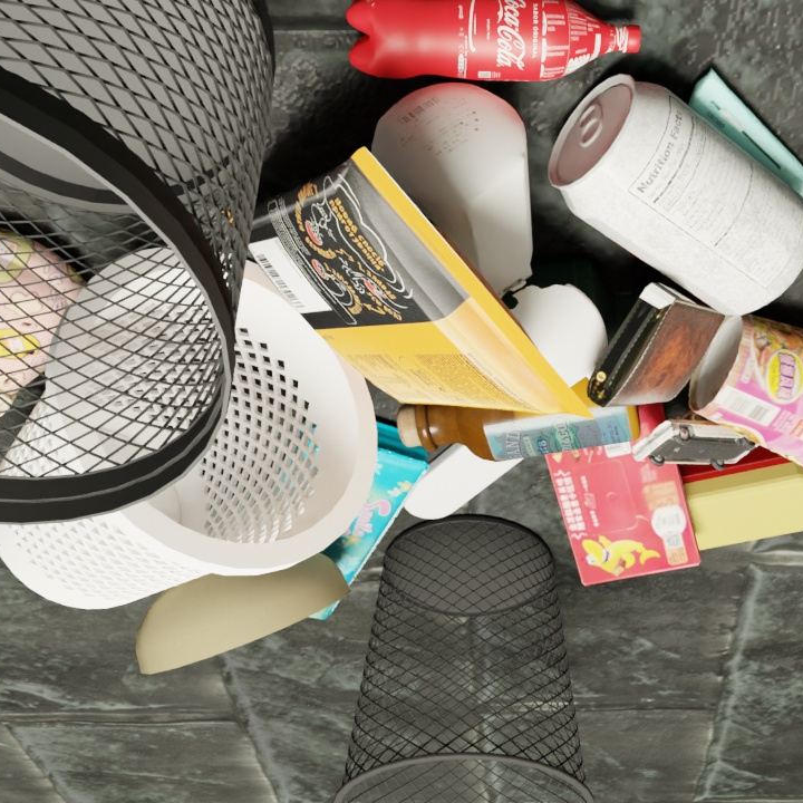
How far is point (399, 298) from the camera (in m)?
0.521
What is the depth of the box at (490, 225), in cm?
54.0
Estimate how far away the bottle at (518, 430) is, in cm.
67.6
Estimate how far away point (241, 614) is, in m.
0.703
